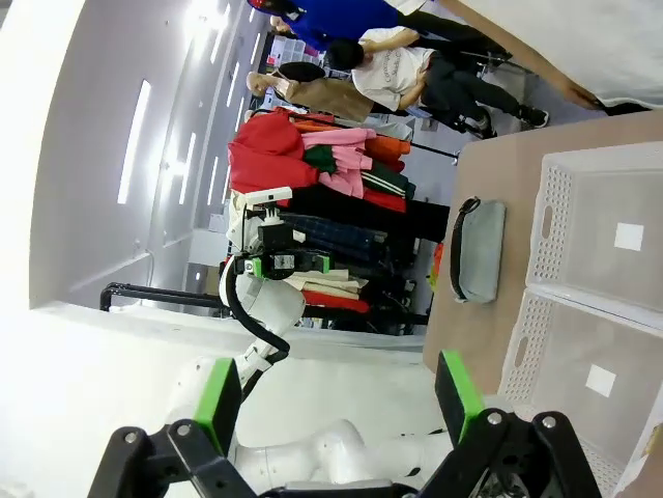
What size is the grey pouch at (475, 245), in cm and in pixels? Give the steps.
Real size ~ 20.6 cm
Endpoints: (470, 301), (481, 200)
Size in pixels = sqrt((481 - 470)**2 + (301 - 200)**2) = 102 px
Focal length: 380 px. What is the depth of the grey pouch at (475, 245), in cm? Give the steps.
Depth = focal length * real size / size in pixels = 380 * 20.6 / 102 = 76.7 cm
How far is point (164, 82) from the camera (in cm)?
309.8
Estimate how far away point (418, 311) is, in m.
2.979
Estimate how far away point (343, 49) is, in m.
1.739
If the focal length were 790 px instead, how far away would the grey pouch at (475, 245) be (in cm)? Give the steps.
Depth = focal length * real size / size in pixels = 790 * 20.6 / 102 = 159.5 cm
